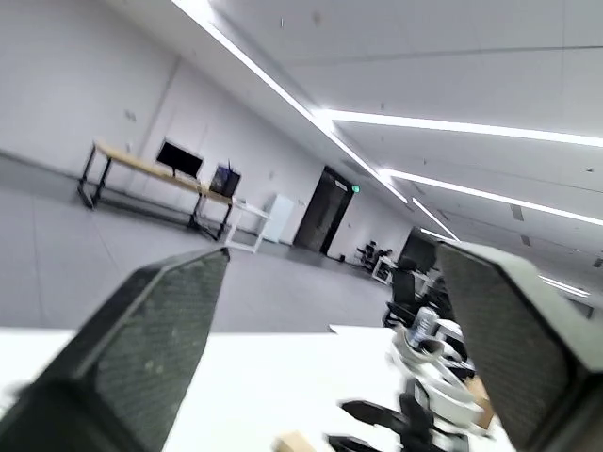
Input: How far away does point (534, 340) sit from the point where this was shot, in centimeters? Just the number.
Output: 5.4
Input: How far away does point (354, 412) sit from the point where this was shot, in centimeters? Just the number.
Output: 39.9
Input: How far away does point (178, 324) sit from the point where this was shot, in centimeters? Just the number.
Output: 6.6
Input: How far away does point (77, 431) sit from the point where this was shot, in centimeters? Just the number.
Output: 4.8
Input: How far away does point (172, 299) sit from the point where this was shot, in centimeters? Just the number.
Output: 6.3
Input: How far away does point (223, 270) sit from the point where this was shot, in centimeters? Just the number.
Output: 9.2
